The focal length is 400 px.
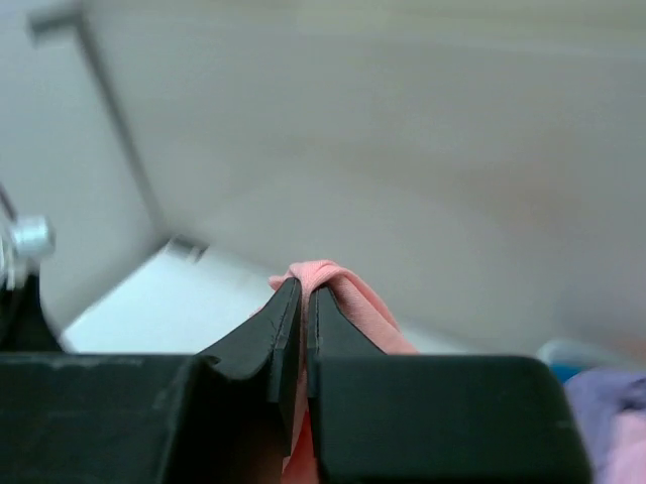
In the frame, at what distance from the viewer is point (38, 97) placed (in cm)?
65.4

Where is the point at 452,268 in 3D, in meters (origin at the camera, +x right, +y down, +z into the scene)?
(0.213, 0.034, 0.651)

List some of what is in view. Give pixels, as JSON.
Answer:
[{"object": "fabric", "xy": [333, 277]}]

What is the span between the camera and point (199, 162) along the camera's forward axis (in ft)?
2.546

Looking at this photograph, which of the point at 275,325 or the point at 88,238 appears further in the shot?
the point at 88,238

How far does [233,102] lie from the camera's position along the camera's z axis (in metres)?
0.628

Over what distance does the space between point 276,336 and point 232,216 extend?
2.570ft

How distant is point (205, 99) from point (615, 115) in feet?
1.852

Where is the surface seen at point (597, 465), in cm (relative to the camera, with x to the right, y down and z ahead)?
(33.2, 26.4, 47.4)

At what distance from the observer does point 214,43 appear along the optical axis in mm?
569

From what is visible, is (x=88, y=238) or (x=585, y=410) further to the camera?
(x=88, y=238)

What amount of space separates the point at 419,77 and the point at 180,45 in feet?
1.233

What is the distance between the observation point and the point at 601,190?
17.80 inches

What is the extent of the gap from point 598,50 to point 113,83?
2.492 ft

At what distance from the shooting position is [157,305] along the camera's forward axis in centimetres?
85.2

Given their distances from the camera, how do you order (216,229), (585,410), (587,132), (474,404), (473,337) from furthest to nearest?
(216,229)
(473,337)
(585,410)
(587,132)
(474,404)

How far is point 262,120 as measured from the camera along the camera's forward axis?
62.5 cm

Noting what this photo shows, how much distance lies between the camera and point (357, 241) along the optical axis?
716 millimetres
